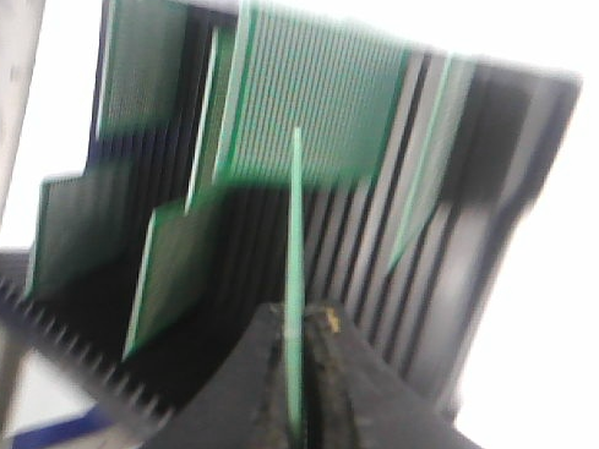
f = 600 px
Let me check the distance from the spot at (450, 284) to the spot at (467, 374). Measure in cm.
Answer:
4.9
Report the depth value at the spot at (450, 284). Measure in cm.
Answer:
24.3
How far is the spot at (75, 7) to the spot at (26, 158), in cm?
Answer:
12.1
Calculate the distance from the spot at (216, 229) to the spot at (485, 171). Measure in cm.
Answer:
14.2
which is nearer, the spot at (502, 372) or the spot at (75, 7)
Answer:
spot at (502, 372)
